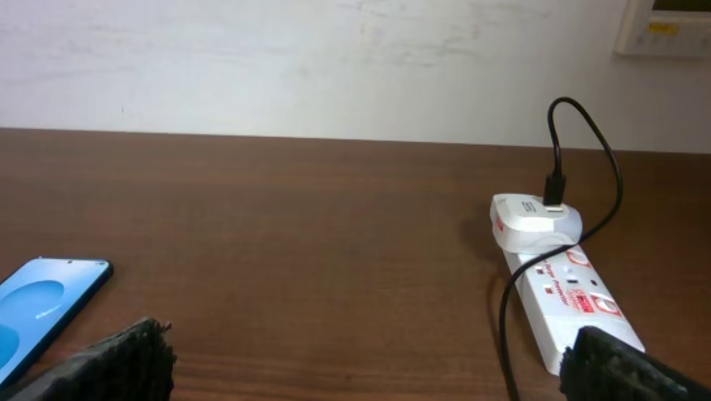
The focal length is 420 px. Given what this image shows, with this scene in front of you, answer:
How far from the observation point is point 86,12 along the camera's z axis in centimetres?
55.5

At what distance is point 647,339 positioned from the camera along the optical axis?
31.3 cm

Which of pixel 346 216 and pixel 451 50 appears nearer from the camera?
pixel 346 216

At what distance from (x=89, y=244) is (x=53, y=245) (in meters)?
0.032

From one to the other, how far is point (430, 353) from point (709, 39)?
1.840 feet

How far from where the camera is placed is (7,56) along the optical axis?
0.591m

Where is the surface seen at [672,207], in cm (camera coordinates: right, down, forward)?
(37.5, 0.8, 48.0)

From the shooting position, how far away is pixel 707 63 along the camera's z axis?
0.547 m

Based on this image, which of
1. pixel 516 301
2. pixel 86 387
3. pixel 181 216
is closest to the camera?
pixel 86 387

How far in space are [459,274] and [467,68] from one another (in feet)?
1.049

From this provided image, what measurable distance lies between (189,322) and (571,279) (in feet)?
0.980

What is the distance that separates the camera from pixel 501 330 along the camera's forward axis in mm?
318

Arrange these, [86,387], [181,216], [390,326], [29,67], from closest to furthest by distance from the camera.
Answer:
[86,387]
[390,326]
[181,216]
[29,67]

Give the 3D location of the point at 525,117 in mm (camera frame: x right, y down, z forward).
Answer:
(249, -121, 601)

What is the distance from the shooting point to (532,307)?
0.319 meters

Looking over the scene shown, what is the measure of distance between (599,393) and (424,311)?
0.258 metres

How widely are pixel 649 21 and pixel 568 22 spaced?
9.8 centimetres

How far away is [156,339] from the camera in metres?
0.092

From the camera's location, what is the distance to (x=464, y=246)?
0.408 meters

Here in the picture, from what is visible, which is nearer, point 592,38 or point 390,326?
point 390,326

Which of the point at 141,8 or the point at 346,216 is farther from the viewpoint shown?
the point at 141,8

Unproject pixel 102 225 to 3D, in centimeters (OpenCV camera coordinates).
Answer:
(-25.4, 2.5, 43.3)

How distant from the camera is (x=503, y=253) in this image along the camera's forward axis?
0.398 meters
